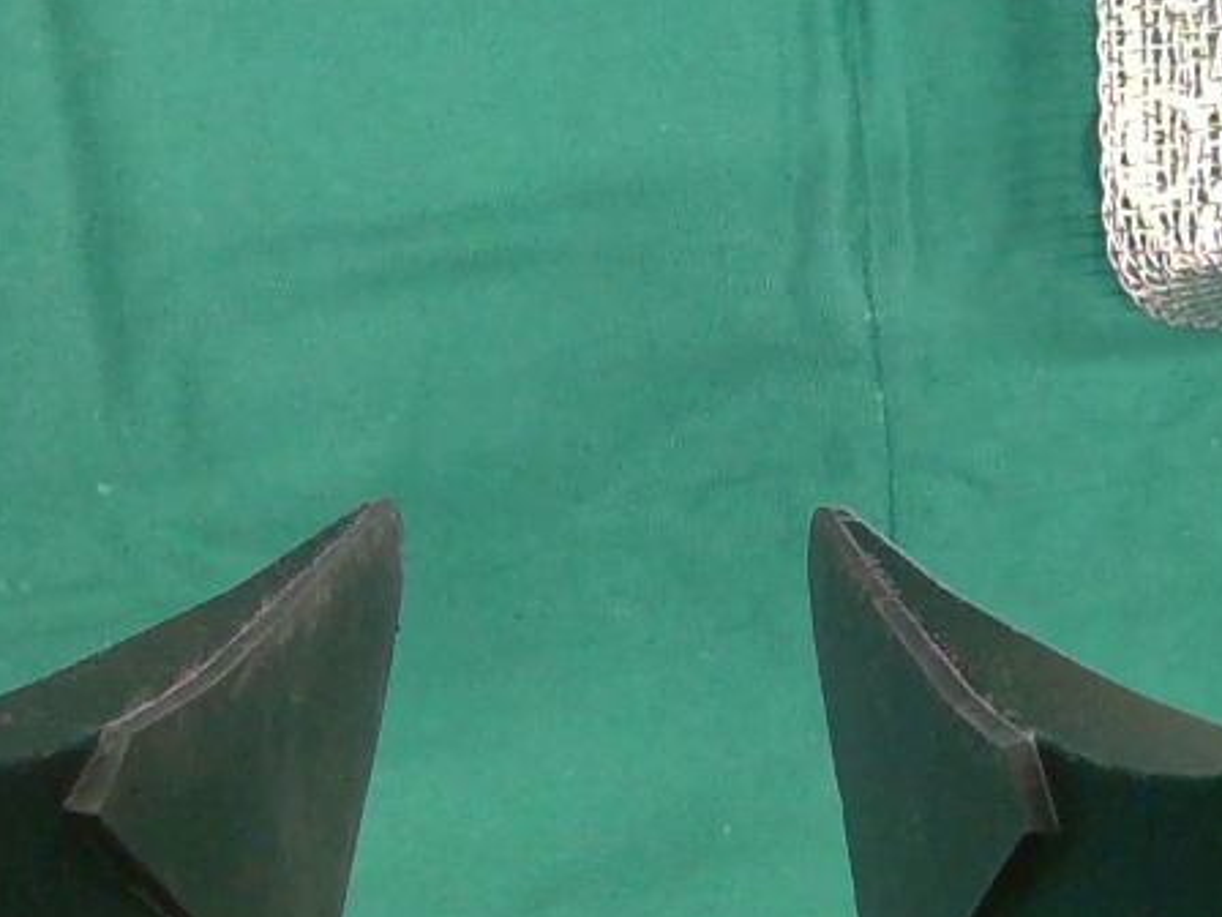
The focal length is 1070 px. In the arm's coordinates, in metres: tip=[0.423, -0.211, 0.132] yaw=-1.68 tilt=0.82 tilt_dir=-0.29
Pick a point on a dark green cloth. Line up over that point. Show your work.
Dark green cloth: at (549, 137)
Going straight down, the gripper lands at: (537, 443)
Gap right in the image ~ 0.002 m
Gap up in the image ~ 0.072 m
Image right, in the arm's axes = (cos(yaw), sin(yaw)) = (cos(-1.68), sin(-1.68)) = (-0.109, -0.994)
Image up, in the arm's axes = (-sin(yaw), cos(yaw)) = (0.994, -0.109)
Move = gap right * image right + gap up * image up = 0.002 * (-0.109, -0.994) + 0.072 * (0.994, -0.109) = (0.071, -0.010) m
Target = tip + move = (0.423, -0.211) + (0.071, -0.010) = (0.494, -0.221) m
Length of the move = sqrt(0.071**2 + (-0.010)**2) = 0.072 m
Lined up before moving (within 0.02 m)? 0.072 >= 0.02, so no
